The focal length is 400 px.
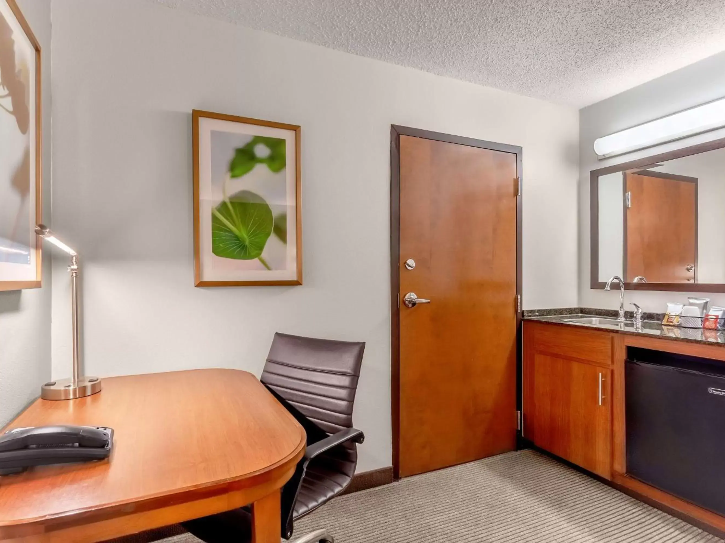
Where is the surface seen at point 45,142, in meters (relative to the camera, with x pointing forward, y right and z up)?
(1.59, -1.28, 0.52)

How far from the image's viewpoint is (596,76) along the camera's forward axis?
2.60m

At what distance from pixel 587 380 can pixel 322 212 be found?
5.94 ft

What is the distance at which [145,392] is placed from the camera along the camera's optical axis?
1.39 m

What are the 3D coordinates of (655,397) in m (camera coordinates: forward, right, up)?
(2.10, 1.47, -0.64)

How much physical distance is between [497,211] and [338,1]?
1604 millimetres

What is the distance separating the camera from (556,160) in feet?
9.91

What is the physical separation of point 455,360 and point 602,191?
1.64 meters

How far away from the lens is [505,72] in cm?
253

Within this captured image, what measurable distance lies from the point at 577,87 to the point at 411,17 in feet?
4.70

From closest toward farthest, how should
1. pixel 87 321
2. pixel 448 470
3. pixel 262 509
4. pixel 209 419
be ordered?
1. pixel 262 509
2. pixel 209 419
3. pixel 87 321
4. pixel 448 470

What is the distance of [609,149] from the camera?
283 centimetres

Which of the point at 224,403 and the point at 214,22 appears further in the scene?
the point at 214,22

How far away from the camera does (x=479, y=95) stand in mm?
2707

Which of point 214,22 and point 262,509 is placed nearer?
point 262,509

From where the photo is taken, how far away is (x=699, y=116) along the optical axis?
7.86 feet

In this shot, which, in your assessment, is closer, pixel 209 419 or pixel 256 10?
pixel 209 419

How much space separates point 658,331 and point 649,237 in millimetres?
783

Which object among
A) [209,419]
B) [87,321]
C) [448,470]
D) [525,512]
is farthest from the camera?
[448,470]

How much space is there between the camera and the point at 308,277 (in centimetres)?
217

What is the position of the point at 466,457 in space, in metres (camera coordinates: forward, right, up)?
(2.63, 0.67, -1.20)

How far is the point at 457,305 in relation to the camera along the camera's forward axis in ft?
8.53

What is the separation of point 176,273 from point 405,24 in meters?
1.66
